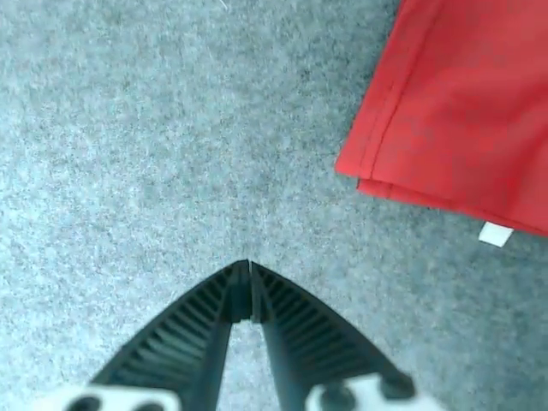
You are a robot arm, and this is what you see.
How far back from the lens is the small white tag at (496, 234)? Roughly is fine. 9 in.
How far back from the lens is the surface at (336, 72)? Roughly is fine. 8 in.
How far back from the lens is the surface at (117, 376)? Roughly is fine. 3 in.
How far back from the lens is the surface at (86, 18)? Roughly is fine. 9 in.
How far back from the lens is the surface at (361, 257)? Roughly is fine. 9 in.
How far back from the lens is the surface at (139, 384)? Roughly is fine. 3 in.
